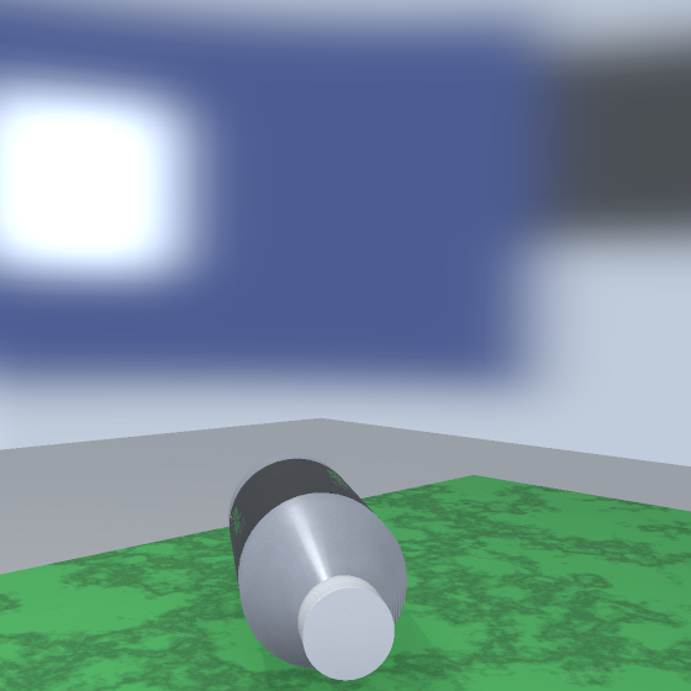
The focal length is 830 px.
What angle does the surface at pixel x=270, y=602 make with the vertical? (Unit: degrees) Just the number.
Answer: 0
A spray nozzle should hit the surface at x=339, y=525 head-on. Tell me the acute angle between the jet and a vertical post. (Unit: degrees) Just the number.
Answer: 31
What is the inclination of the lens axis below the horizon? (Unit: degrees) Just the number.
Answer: 2
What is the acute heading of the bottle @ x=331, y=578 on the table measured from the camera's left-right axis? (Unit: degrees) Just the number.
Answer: 80
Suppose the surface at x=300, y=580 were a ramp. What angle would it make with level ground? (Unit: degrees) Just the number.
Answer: 57
